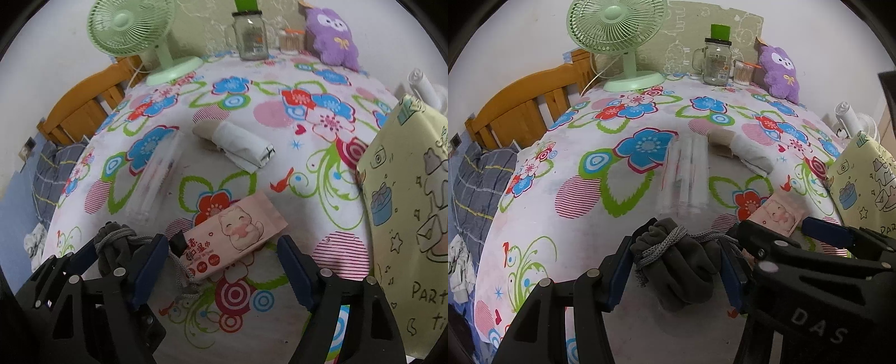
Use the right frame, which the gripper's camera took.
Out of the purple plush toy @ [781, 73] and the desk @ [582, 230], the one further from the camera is the purple plush toy.
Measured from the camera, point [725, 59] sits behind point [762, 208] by 187 mm.
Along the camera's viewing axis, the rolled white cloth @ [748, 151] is 179 mm out.
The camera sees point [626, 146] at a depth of 207 mm.
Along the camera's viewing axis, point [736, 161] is 193 mm out.
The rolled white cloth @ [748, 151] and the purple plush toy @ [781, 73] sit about 429 mm from each other.
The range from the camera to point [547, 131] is 252 mm.
